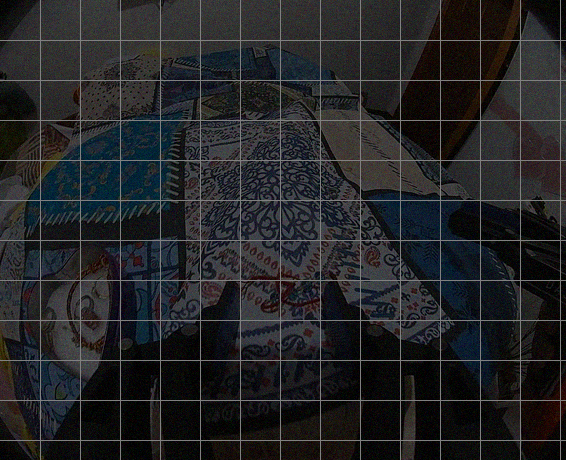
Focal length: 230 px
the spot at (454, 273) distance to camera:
12.8 centimeters
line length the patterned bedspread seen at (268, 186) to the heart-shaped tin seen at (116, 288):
13.0 centimeters
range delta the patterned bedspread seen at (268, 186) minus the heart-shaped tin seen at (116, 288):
5.0 centimeters
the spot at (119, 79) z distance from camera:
33.2 centimeters
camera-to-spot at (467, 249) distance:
14.8 centimeters
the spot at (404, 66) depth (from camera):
142.0 centimeters
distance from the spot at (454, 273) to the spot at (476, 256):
4.7 centimeters
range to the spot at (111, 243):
15.9 centimeters
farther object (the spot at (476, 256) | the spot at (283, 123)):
The spot at (283, 123)
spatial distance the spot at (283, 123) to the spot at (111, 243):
21.6 centimeters
